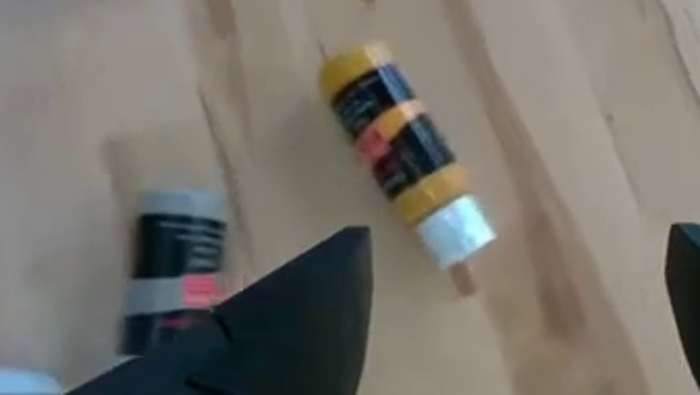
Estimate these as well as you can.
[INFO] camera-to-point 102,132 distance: 0.305 m.
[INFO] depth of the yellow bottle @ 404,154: 0.274 m.
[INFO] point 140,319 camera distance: 0.260 m.
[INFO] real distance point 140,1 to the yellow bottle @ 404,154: 0.142 m.
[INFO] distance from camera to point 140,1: 0.318 m.
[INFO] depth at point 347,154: 0.306 m.
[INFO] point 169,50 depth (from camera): 0.313 m.
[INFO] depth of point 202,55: 0.313 m.
